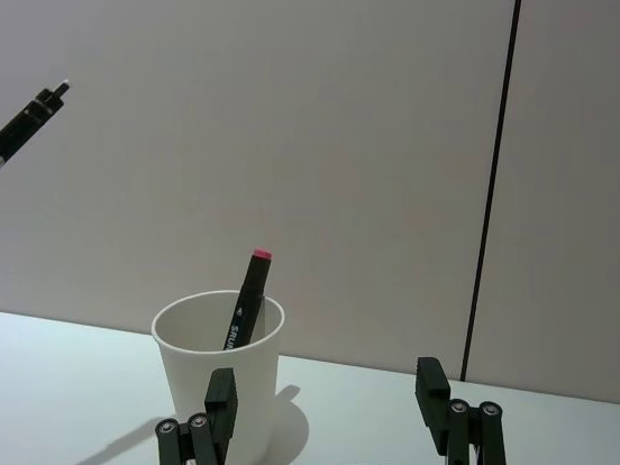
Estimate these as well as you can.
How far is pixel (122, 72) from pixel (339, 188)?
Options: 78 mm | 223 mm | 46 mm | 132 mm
223 mm
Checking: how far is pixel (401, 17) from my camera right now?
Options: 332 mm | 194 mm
332 mm
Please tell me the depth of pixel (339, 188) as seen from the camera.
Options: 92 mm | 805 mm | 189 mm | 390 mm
390 mm
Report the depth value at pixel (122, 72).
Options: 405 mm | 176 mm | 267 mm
405 mm
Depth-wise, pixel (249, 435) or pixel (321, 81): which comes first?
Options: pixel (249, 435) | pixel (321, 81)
pixel (249, 435)
